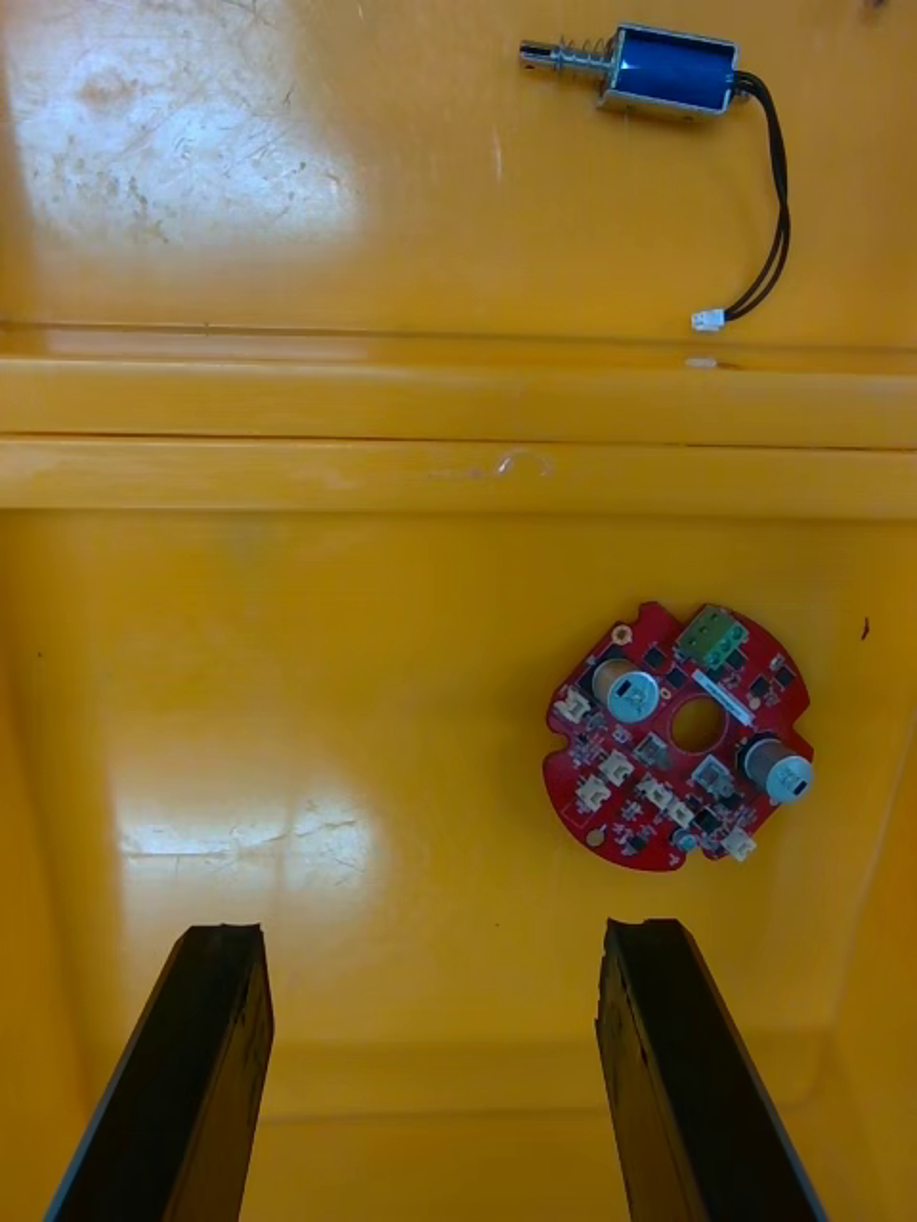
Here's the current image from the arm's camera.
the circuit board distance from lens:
0.243 meters
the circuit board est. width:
0.090 meters
